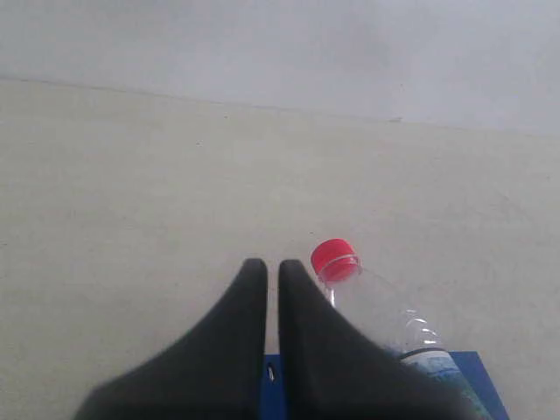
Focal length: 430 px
Depth comparison between the blue binder at (477, 372) and the point at (441, 315): which is farther?
the point at (441, 315)
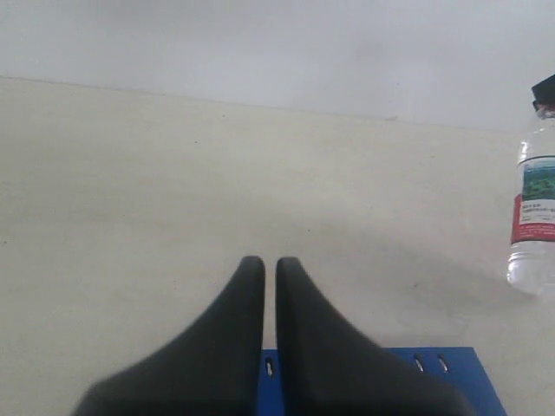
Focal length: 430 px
Depth comparison between the point at (147, 278) and the point at (356, 50): which is farther?
the point at (356, 50)
